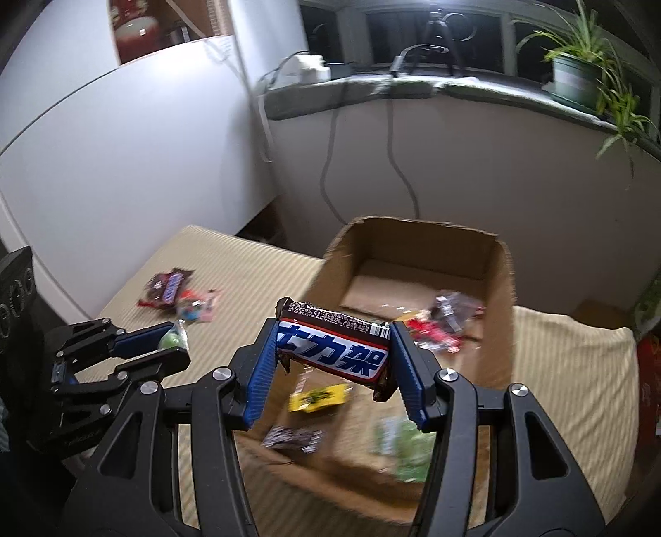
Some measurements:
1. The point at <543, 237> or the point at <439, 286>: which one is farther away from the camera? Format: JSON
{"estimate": "point at <543, 237>"}
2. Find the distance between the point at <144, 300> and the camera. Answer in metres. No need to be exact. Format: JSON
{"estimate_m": 0.31}
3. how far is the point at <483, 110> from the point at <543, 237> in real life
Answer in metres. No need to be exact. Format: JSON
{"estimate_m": 0.30}
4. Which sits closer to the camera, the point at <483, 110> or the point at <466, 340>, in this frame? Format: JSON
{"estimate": "point at <466, 340>"}
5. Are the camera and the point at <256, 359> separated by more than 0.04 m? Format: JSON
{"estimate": true}
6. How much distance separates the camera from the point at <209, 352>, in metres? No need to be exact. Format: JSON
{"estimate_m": 0.26}
